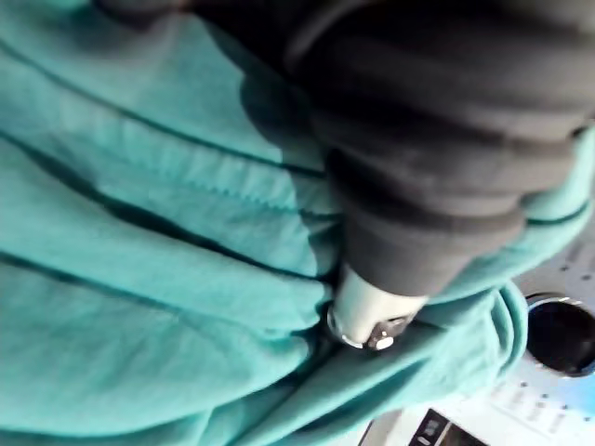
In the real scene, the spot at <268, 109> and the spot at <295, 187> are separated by 21 mm, point to point.
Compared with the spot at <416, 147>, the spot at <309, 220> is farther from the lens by 22 mm.
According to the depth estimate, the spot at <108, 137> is 67 mm from the camera.
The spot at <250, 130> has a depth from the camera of 70 mm.
